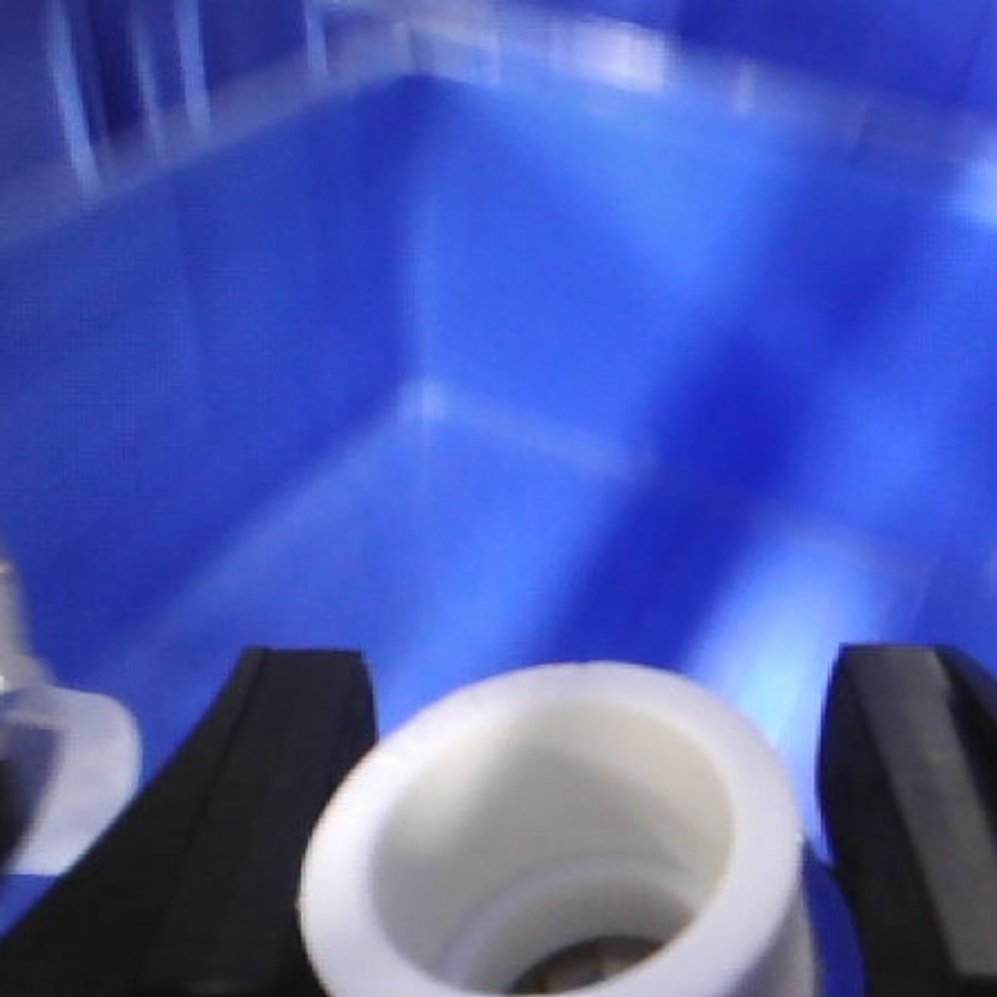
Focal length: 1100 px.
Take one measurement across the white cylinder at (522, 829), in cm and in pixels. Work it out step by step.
Real size: about 3.8 cm
Opposite edges: (315, 829), (799, 829)
Size in the image = 799 - 315 = 484 px
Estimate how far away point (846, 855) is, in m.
0.100
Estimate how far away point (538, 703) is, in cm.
10.1
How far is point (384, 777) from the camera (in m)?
0.092
